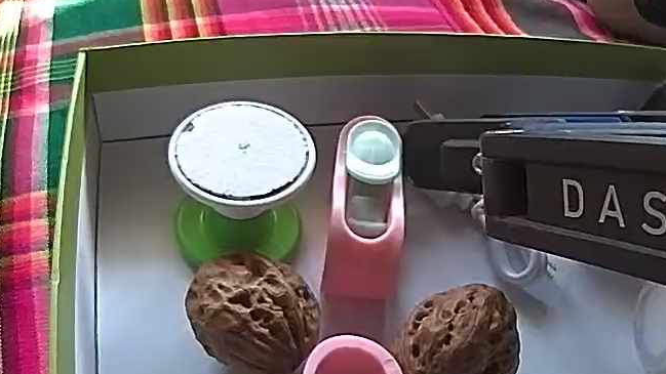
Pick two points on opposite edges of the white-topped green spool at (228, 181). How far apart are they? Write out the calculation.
True size ~ 2.9 cm
Edge pixels: (178, 185), (310, 176)
Size in the image = sqrt((310 - 178)**2 + (185 - 176)**2) = 132 px
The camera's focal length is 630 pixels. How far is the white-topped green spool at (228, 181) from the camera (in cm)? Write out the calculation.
Distance = focal length * true size / size in the image = 630 * 2.9 / 132 = 13.8 cm
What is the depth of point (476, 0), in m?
0.269
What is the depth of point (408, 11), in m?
0.255
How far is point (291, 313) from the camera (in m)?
0.131
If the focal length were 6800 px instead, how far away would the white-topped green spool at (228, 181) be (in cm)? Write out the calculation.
Distance = focal length * true size / size in the image = 6800 * 2.9 / 132 = 149.4 cm
